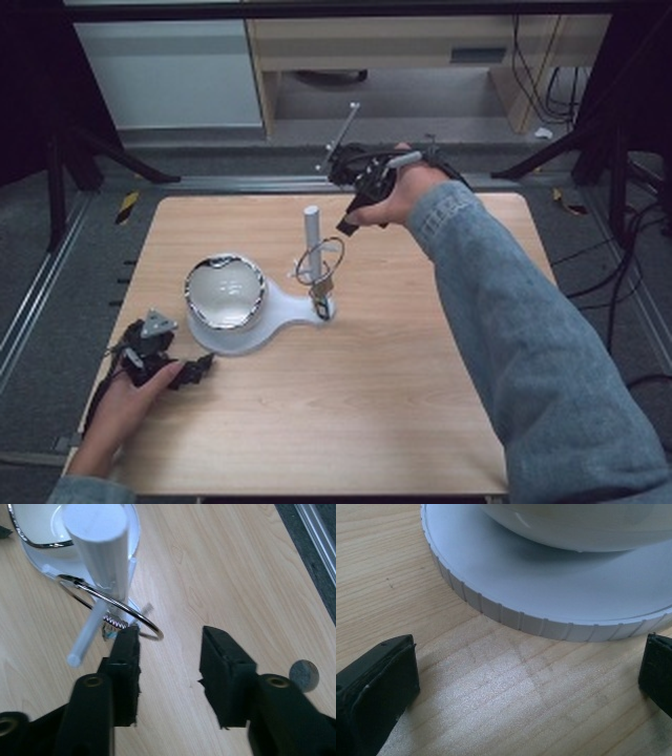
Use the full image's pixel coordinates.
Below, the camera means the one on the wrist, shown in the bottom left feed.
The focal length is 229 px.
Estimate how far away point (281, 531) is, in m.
0.364
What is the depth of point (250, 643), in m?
0.342
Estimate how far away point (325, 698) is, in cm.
34.7
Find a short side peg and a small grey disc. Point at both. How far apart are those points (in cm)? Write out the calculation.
Short side peg: at (86, 633), depth ~ 11.5 cm
Small grey disc: at (305, 674), depth ~ 35.0 cm
Difference across the image ~ 27.9 cm
Depth difference = 35.0 - 11.5 = 23.5 cm
Distance = sqrt(difference across the image**2 + depth difference**2) = sqrt(27.9**2 + 23.5**2) = 36.5 cm
